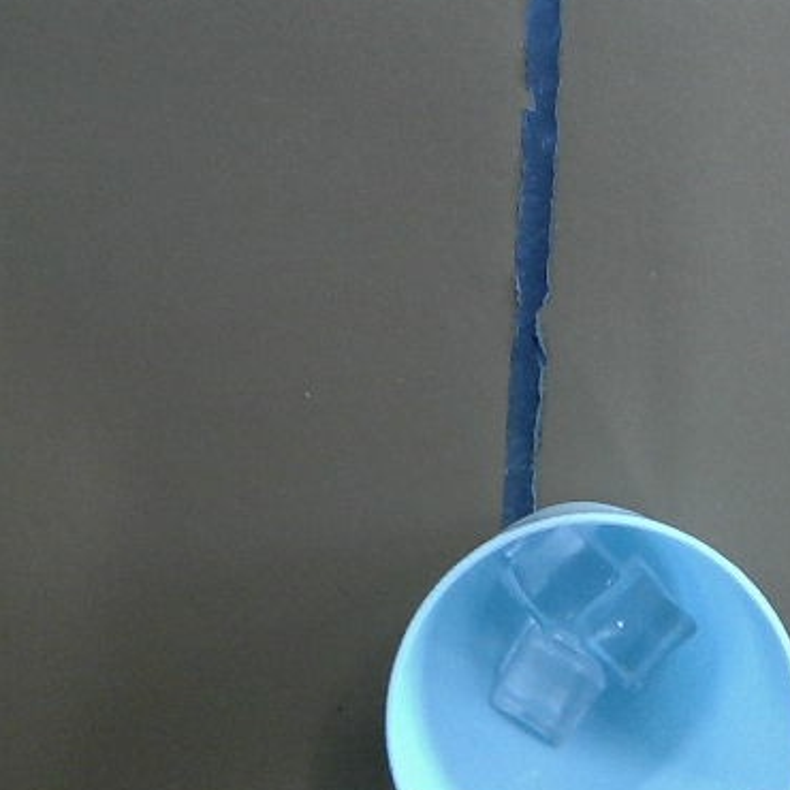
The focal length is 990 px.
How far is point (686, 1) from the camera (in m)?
0.265
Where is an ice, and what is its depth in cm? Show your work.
Pixel: (547, 688)
Edge pixels: (507, 657), (587, 709)
Apparent size = √((587 − 507)² + (709 − 657)²) = 95 px
Real size ≈ 2.4 cm
Distance = focal length × real size ÷ apparent size = 990 × 2.4 ÷ 95 = 25.0 cm
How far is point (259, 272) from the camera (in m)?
0.270
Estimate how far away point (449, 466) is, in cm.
26.6
